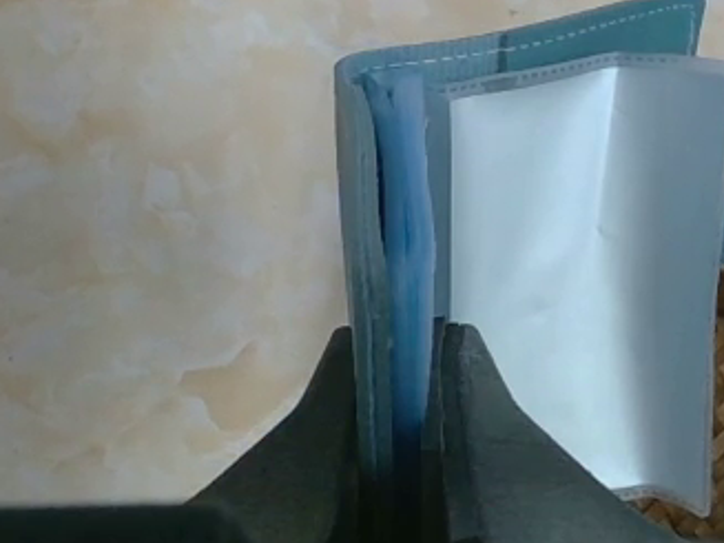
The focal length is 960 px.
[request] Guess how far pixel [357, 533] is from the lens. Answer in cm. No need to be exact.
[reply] 9 cm
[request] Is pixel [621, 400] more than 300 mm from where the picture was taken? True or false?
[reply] False
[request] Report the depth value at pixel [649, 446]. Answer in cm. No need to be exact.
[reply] 16 cm
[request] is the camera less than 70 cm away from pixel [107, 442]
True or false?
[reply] True
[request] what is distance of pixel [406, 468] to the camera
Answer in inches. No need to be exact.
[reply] 4 in
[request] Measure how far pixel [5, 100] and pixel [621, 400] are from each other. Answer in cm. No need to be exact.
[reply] 27 cm
